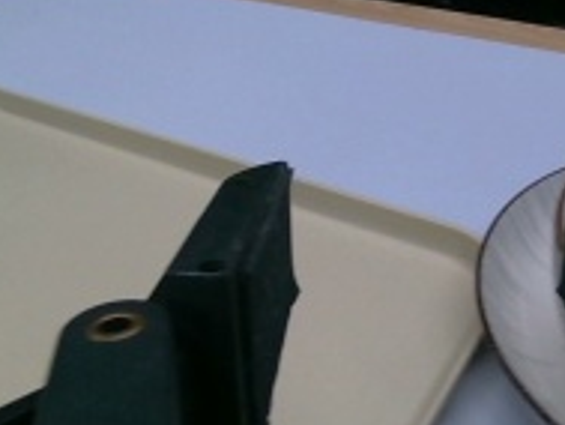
Relative to the camera, the surface at (264, 151) sits at a depth of 0.361 m.
In this photo, of the surface at (554, 321) and the surface at (324, 208), the more distant one is the surface at (324, 208).
From the viewpoint of this photo, the surface at (13, 342) is 0.264 m away.
Between the surface at (554, 321) and the surface at (324, 208), the distance is 0.117 m.
